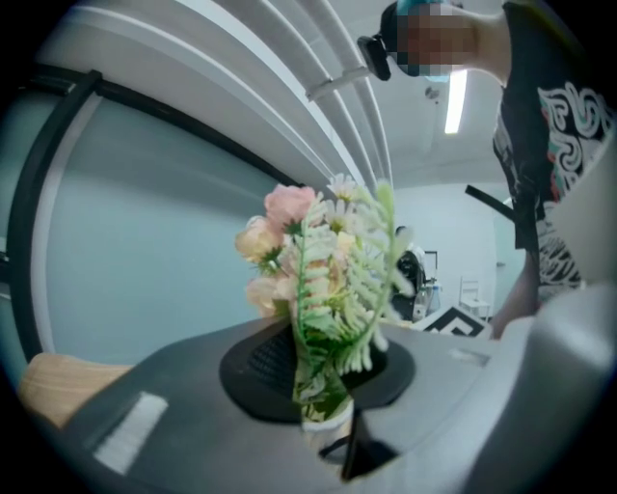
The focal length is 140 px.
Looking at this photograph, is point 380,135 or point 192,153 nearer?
point 192,153

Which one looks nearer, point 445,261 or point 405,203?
point 445,261

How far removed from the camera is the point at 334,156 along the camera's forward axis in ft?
4.08

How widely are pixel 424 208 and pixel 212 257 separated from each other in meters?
3.13

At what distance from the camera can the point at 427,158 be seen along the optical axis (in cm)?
217.3

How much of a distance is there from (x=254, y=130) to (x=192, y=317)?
1107mm

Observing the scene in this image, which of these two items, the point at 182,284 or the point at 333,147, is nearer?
the point at 182,284

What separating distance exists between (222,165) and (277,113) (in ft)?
1.60

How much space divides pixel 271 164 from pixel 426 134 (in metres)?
2.53

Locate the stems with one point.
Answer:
(324, 390)

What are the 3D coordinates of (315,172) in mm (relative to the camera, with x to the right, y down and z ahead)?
(44, -591, 1145)

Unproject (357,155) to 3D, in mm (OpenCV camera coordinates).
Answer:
(424, -792, 1175)

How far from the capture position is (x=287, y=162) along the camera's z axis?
1.02 m

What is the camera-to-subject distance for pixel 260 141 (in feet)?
2.60

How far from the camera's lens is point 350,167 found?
1442 millimetres

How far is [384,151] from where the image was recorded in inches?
42.60

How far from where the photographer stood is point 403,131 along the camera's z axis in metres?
1.74

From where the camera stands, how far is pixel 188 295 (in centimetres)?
60.2
